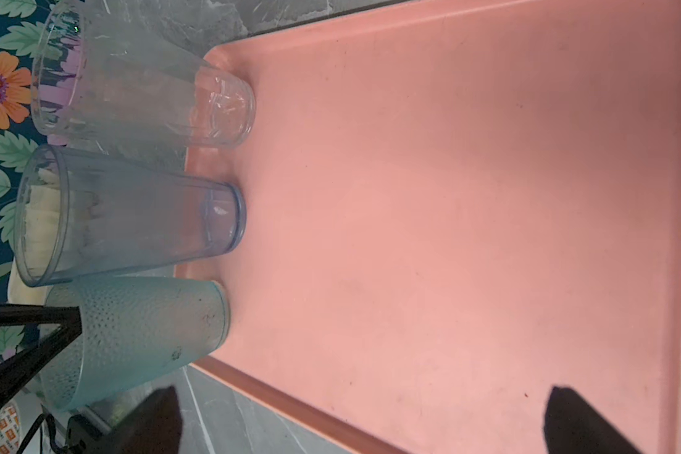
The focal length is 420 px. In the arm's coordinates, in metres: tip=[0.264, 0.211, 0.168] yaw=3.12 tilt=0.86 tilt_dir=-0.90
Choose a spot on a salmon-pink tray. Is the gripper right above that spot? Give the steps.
Salmon-pink tray: pixel (462, 167)
Where the gripper would land: (531, 321)
Error right in the picture ≈ -0.034 m
Error up in the picture ≈ 0.080 m
Picture right, in the arm's axes = (cos(yaw), sin(yaw)) = (cos(3.12), sin(3.12)) = (-1.000, 0.022)
Picture up, in the arm's axes = (-sin(yaw), cos(yaw)) = (-0.022, -1.000)
Move = error right * picture right + error up * picture up = -0.034 * (-1.000, 0.022) + 0.080 * (-0.022, -1.000) = (0.032, -0.081) m
Target = tip + move = (0.264, 0.211) + (0.032, -0.081) = (0.296, 0.130) m
Distance to move = sqrt(0.032^2 + (-0.081)^2) = 0.087 m
Lined up (within 0.02 m)? 0.087 >= 0.02, so no
